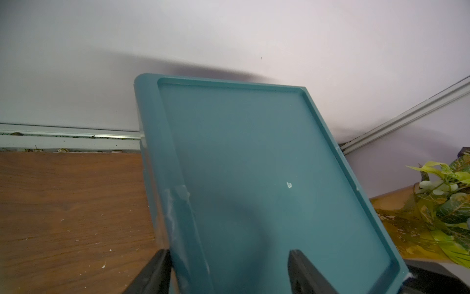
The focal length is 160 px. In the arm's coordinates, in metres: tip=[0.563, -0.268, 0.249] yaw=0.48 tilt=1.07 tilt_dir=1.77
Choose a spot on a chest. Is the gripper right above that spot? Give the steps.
Chest: pixel (254, 152)
Going straight down, the gripper lands at: (226, 248)
Error right in the picture ≈ 0.022 m
Error up in the picture ≈ 0.068 m
Picture right, in the arm's axes = (cos(yaw), sin(yaw)) = (cos(0.48), sin(0.48)) = (0.887, 0.462)
Picture up, in the arm's axes = (-sin(yaw), cos(yaw)) = (-0.462, 0.887)
Move = error right · picture right + error up · picture up = 0.022 · (0.887, 0.462) + 0.068 · (-0.462, 0.887) = (-0.012, 0.070) m
New position = tip + move = (0.563, -0.268) + (-0.012, 0.070) = (0.551, -0.198) m
Distance to move = √((-0.012)² + 0.070²) = 0.071 m
Lined up (within 0.02 m)? 0.071 ≥ 0.02, so no
